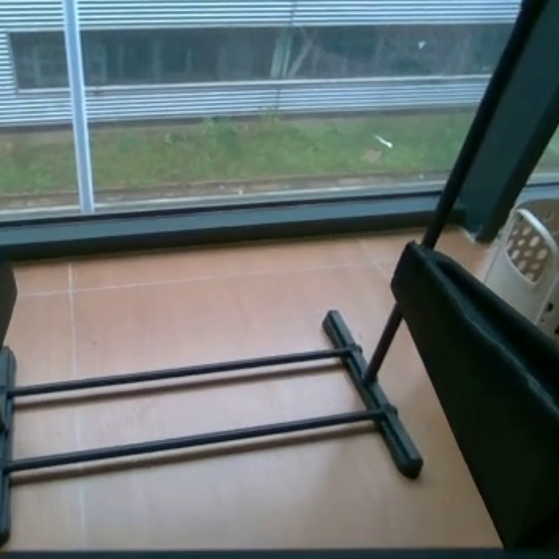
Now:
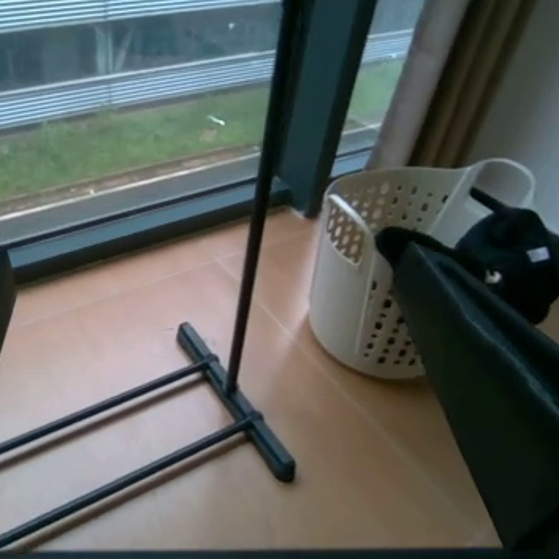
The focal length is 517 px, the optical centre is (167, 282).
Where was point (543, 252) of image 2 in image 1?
out of view
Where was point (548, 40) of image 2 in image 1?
out of view
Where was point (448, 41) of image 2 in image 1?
out of view
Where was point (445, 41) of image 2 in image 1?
out of view
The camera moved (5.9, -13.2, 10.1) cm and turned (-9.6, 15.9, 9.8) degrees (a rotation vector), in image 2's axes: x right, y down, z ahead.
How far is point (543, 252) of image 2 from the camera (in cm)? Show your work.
Match in image 1: out of view, so can't triangulate
Estimated depth ≈ 90.6 cm
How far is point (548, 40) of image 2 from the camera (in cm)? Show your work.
Match in image 1: out of view, so can't triangulate
Estimated depth ≈ 127.7 cm
